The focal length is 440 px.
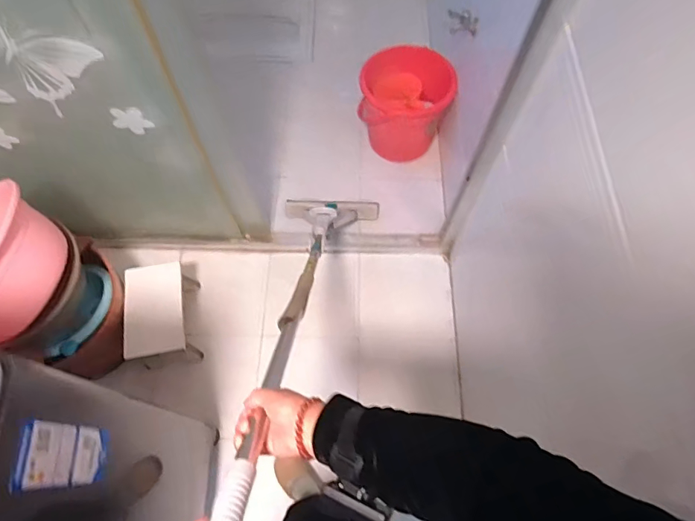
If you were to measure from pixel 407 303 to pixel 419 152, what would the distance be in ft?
1.95

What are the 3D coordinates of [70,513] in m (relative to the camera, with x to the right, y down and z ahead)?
(-0.668, 0.610, 1.063)

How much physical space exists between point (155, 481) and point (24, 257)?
0.68 m

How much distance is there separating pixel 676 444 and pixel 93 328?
4.216 ft

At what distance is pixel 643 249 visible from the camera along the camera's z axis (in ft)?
1.93

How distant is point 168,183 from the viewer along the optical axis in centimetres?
140.2

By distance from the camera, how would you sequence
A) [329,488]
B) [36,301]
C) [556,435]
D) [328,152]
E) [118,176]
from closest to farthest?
1. [329,488]
2. [556,435]
3. [36,301]
4. [118,176]
5. [328,152]

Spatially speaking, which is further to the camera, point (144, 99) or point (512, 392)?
point (144, 99)

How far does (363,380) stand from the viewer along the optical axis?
1296 mm

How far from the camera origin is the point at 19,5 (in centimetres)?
75.0

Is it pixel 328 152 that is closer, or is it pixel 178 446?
pixel 178 446

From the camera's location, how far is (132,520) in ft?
3.81

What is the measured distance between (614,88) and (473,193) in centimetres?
59.6

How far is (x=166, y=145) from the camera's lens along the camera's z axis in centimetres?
127.9

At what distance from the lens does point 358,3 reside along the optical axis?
8.000ft

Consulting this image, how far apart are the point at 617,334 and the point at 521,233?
0.41 meters

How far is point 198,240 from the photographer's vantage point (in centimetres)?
153.3

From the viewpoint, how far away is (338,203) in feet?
5.22

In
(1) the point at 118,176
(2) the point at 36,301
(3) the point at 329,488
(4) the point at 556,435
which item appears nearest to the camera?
(3) the point at 329,488

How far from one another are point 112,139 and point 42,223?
34.5 centimetres

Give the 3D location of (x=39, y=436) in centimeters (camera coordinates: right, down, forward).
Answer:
(-34.1, 19.5, 48.8)

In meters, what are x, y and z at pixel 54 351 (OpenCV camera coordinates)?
(-0.751, 0.234, 1.130)

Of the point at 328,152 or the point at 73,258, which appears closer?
the point at 73,258
